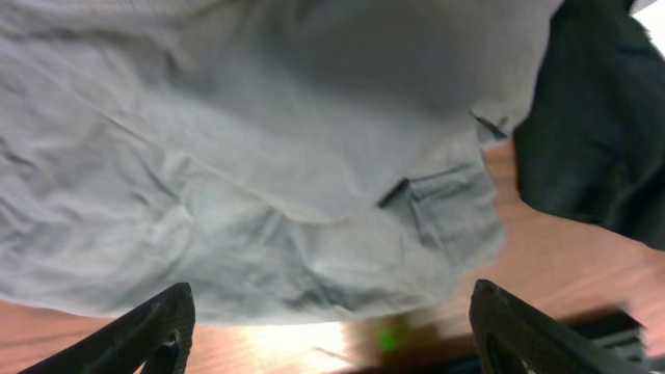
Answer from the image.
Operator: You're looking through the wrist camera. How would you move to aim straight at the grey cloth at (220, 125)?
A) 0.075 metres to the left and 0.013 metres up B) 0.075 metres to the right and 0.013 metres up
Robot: A) 0.075 metres to the left and 0.013 metres up
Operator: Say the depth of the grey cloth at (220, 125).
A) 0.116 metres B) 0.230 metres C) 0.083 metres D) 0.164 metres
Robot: B) 0.230 metres
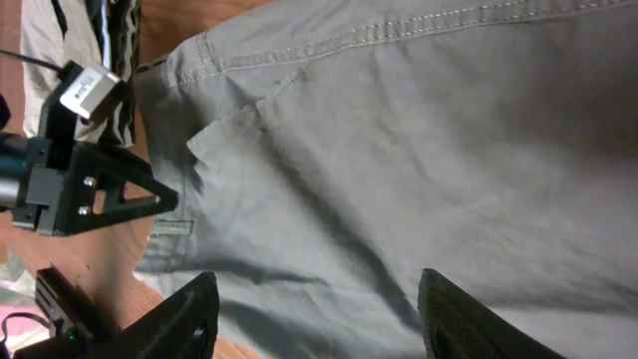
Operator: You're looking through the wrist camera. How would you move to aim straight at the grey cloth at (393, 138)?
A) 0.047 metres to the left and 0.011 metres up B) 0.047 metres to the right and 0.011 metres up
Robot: B) 0.047 metres to the right and 0.011 metres up
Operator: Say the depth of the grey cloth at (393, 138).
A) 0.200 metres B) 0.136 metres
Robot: A) 0.200 metres
